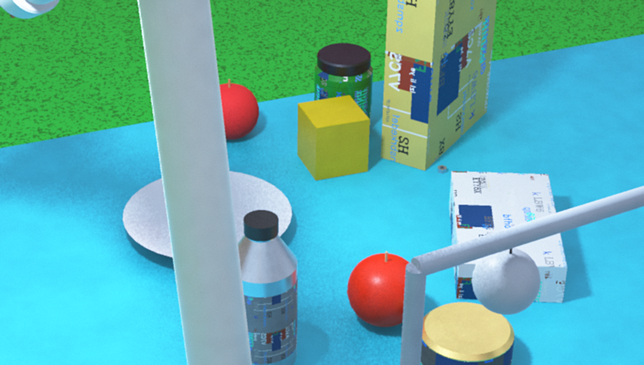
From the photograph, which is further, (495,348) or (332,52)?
(332,52)

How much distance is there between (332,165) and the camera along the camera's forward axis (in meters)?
1.489

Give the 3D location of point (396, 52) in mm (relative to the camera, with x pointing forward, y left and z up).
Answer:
(1463, -81, 140)

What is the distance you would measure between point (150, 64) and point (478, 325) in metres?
0.514

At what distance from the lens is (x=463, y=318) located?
1.221m

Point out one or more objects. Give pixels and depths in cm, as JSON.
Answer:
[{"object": "can", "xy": [466, 336], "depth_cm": 119.9}, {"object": "box", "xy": [333, 137], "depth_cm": 147.1}]

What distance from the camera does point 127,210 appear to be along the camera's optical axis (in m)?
1.395

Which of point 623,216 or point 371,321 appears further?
point 623,216

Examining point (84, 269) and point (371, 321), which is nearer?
point (371, 321)

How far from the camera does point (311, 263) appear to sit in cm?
135.5

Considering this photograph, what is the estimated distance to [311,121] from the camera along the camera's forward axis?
1.470 m

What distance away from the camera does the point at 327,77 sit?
5.058 feet

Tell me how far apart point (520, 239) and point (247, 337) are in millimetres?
192

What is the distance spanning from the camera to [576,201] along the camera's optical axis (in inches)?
57.64

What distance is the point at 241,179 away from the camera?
145.6 cm

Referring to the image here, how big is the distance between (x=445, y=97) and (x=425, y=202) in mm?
129

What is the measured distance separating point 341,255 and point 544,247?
8.07 inches

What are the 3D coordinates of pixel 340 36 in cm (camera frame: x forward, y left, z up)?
(364.8, -5.0, 39.5)
